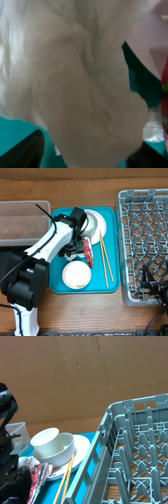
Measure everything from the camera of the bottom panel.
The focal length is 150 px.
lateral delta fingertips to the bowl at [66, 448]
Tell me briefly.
0.096 m to the left, roughly.
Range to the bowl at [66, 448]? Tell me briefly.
It's 0.388 m away.
